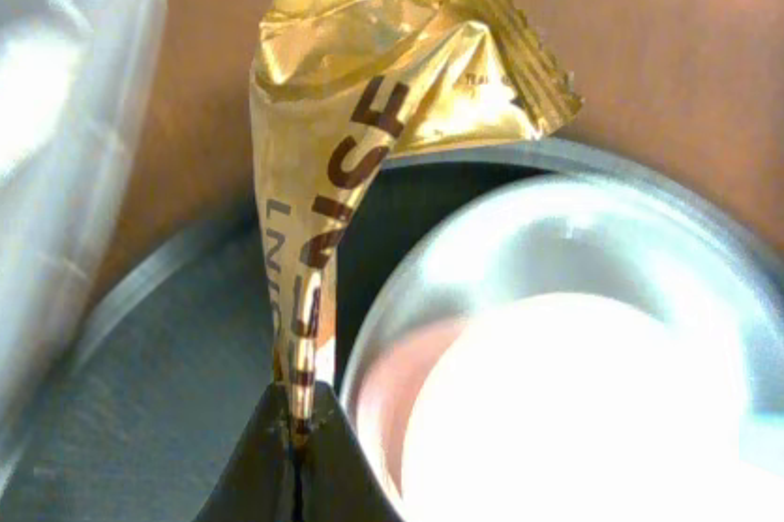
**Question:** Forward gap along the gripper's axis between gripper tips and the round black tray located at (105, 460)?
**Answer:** 6.8 centimeters

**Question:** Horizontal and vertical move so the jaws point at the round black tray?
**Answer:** left 6.4 centimeters, down 9.0 centimeters

